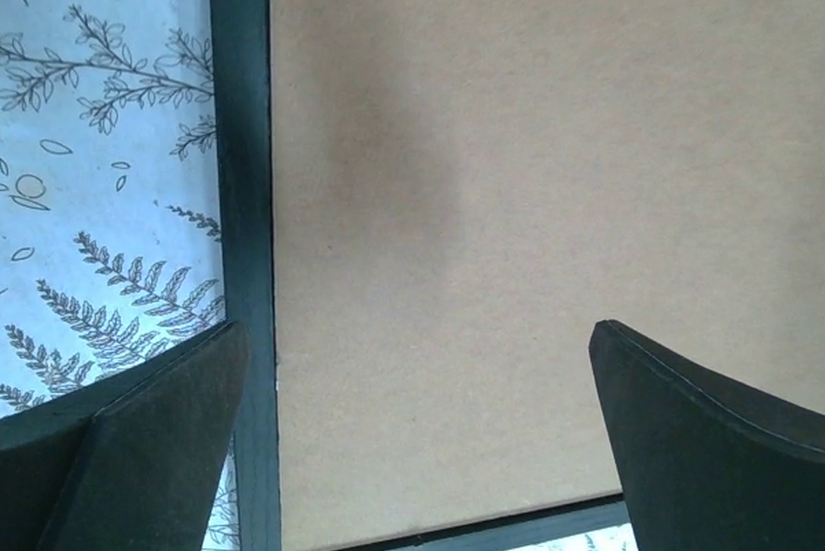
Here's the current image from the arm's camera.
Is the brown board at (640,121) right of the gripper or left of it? right
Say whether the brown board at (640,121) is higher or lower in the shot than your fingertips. higher
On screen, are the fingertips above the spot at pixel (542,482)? yes
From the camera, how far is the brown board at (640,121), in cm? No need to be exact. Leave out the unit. 22
